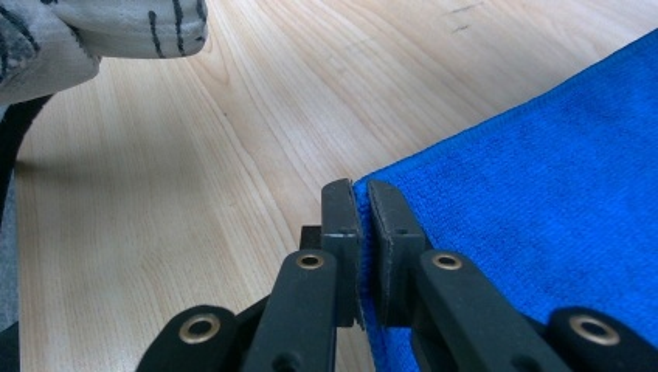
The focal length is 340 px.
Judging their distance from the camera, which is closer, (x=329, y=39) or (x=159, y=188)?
(x=159, y=188)

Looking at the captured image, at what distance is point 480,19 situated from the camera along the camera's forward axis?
0.255 m

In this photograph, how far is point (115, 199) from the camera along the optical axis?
17.4 cm

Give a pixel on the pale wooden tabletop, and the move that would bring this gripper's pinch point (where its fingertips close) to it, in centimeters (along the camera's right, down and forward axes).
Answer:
(177, 177), offset (-9.0, -1.1, 6.8)

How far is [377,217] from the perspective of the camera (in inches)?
3.38

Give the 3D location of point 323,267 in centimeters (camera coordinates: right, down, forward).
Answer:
(-0.1, 1.7, 6.8)

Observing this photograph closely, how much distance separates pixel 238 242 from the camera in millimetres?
158

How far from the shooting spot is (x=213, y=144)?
0.193 metres

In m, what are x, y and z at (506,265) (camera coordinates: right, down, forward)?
(0.071, 0.032, 0.134)

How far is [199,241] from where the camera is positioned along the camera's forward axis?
159 millimetres

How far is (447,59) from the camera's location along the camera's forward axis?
22.9 cm

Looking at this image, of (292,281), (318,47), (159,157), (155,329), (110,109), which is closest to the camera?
(292,281)

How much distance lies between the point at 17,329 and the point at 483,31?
318mm

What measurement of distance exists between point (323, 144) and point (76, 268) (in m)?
0.133

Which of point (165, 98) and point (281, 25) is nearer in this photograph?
point (165, 98)

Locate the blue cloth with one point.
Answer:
[545, 203]

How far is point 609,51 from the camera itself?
22.8 centimetres

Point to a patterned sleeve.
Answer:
[95, 31]

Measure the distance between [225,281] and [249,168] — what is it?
0.062 metres

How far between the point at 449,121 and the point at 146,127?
0.180 metres
